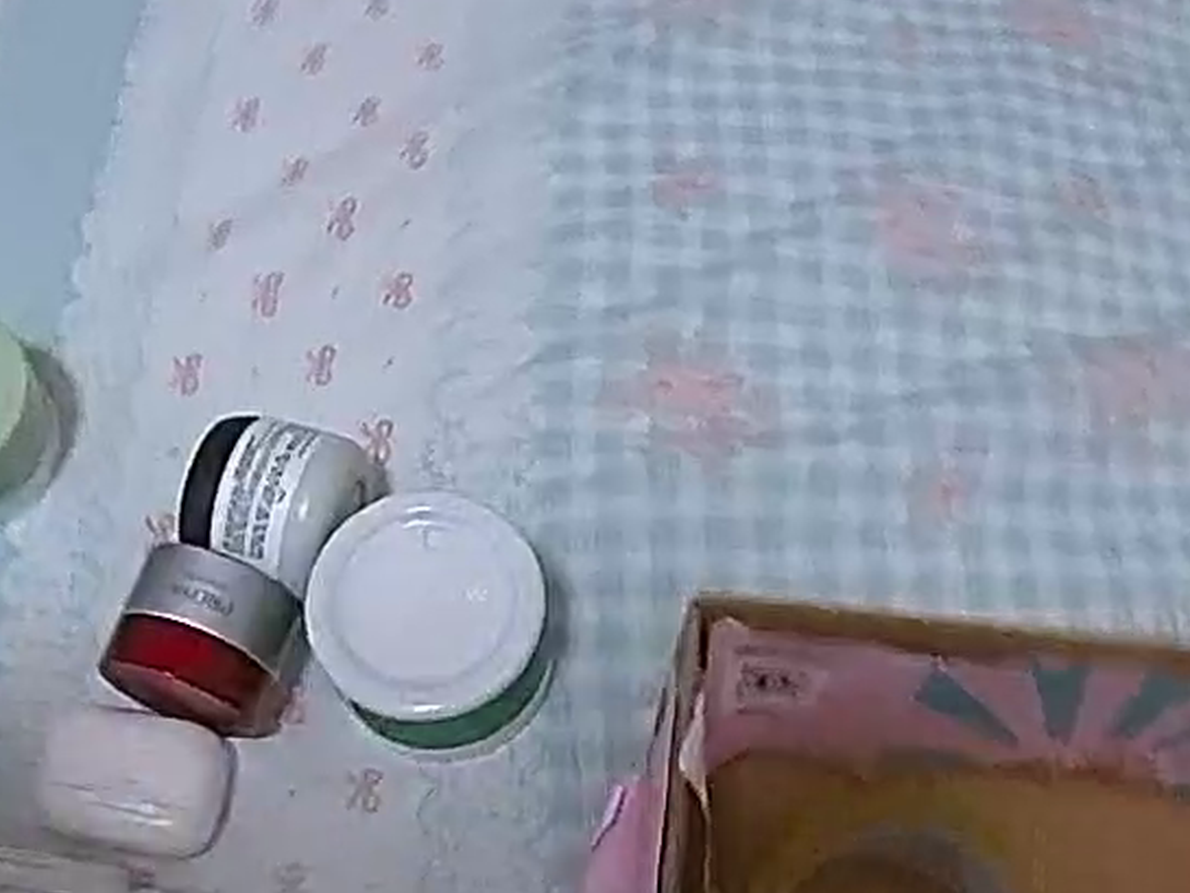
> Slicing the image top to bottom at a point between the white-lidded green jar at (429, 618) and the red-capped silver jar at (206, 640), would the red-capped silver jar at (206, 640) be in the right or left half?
left
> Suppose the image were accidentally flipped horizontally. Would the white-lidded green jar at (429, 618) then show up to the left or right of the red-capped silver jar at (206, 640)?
left
